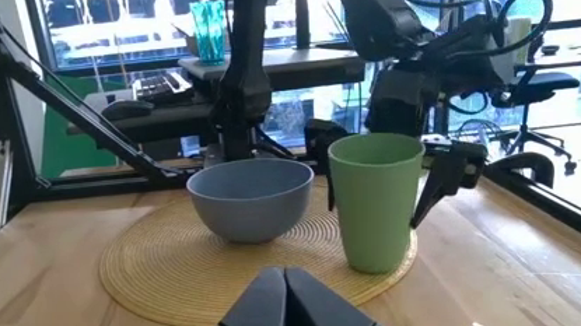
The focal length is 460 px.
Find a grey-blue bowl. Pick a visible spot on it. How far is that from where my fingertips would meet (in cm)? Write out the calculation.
Where the fingertips would meet: at (289, 285), depth ~ 10.9 cm
Grey-blue bowl: at (262, 203), depth ~ 46.2 cm
Forward = object depth - fingertip depth = 46.2 - 10.9 = 35.3 cm
Right of the fingertips ~ 0.7 cm
Down from the fingertips ~ -2.3 cm
Straight-line distance = sqrt(forward**2 + right**2 + down**2) = sqrt(35.3**2 + 0.7**2 + (-2.3)**2) = 35.4 cm
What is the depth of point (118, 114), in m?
1.029
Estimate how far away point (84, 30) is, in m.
3.274
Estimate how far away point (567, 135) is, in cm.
348.1
